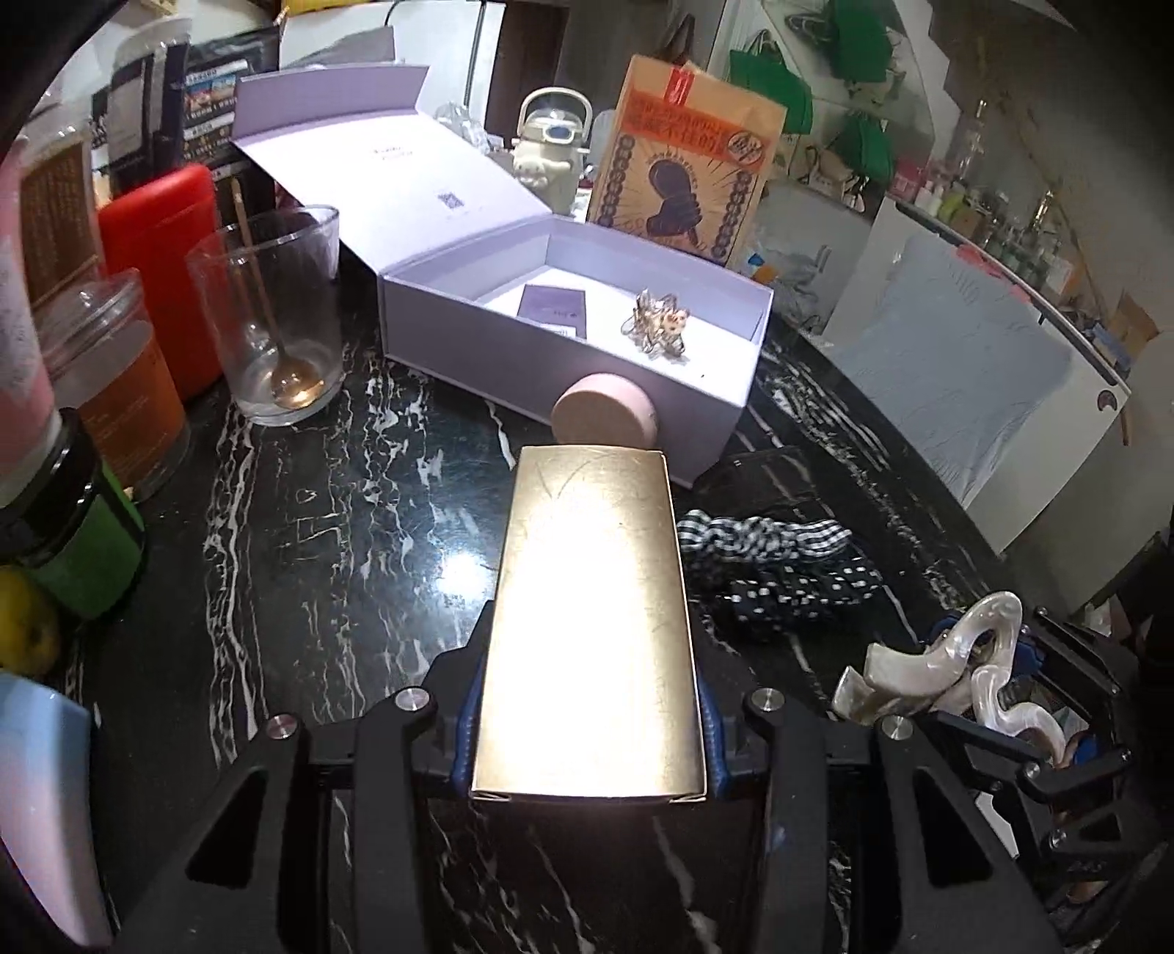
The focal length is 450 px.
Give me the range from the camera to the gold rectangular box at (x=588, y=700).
8.1 cm, roughly.
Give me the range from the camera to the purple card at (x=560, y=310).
30.7 cm, roughly.
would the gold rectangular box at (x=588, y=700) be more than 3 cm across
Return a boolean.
true
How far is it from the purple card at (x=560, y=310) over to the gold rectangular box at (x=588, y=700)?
approx 28.7 cm
